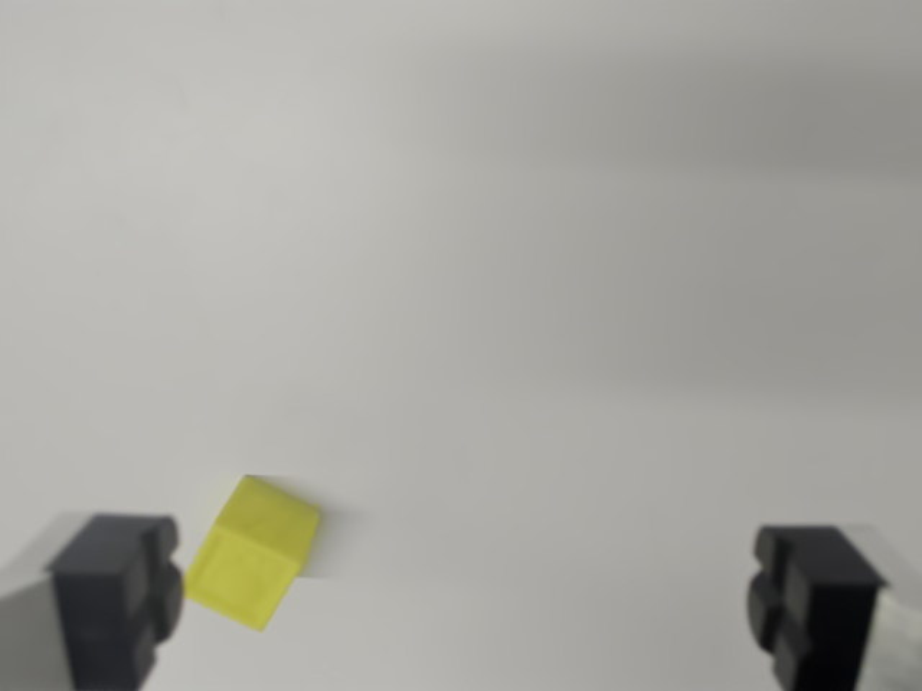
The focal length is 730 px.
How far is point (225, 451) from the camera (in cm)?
45.1
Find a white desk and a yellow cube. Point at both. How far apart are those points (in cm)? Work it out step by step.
White desk: pixel (548, 288), depth ≈ 41.5 cm
Yellow cube: pixel (252, 554), depth ≈ 41.5 cm
Gap in the image plane ≈ 22.5 cm
Depth gap = 41.5 − 41.5 = 0.0 cm
Straight-line distance = √(gap in the image plane² + depth gap²) = √(22.5² + 0.0²) = 22.5 cm
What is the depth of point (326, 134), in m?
0.389
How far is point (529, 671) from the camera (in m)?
0.506
